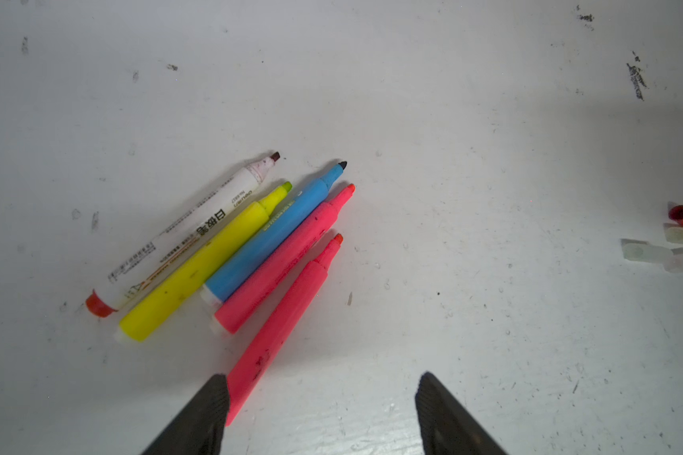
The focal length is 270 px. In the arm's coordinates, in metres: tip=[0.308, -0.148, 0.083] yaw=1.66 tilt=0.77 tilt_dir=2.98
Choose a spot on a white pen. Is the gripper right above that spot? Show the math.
White pen: at (196, 224)
Going straight down, the gripper lands at: (289, 356)
Gap right in the picture ≈ -0.058 m
Gap up in the picture ≈ 0.069 m
Picture right, in the arm's axes = (cos(yaw), sin(yaw)) = (cos(1.66), sin(1.66)) = (-0.089, 0.996)
Picture up, in the arm's axes = (-sin(yaw), cos(yaw)) = (-0.996, -0.089)
Move = gap right * picture right + gap up * picture up = -0.058 * (-0.089, 0.996) + 0.069 * (-0.996, -0.089) = (-0.064, -0.064) m
Target = tip + move = (0.308, -0.148) + (-0.064, -0.064) = (0.244, -0.212) m
Distance to move = sqrt((-0.064)^2 + (-0.064)^2) = 0.091 m
Lined up (within 0.02 m)? 0.091 >= 0.02, so no
